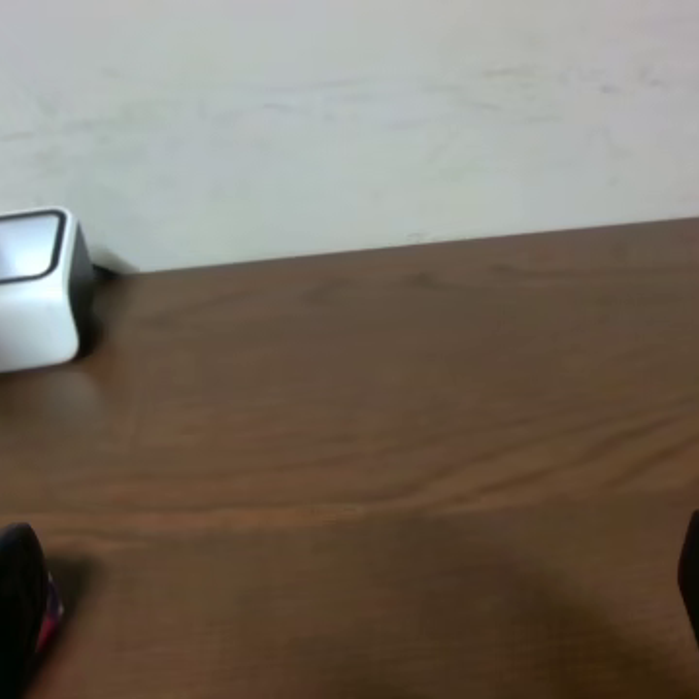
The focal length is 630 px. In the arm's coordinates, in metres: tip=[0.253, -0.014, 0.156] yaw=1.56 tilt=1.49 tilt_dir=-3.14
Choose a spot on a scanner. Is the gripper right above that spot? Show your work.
Scanner: pixel (20, 292)
Going straight down, the gripper lands: below the image
Gap right in the image ≈ -0.246 m
Gap up in the image ≈ 0.335 m
Image right, in the arm's axes = (cos(yaw), sin(yaw)) = (cos(1.56), sin(1.56)) = (0.011, 1.000)
Image up, in the arm's axes = (-sin(yaw), cos(yaw)) = (-1.000, 0.011)
Move = gap right × image right + gap up × image up = -0.246 × (0.011, 1.000) + 0.335 × (-1.000, 0.011) = (-0.338, -0.242) m
New position = tip + move = (0.253, -0.014) + (-0.338, -0.242) = (-0.085, -0.256) m
Distance to move = √((-0.338)² + (-0.242)²) = 0.416 m
Lined up (within 0.02 m)? 0.416 ≥ 0.02, so no
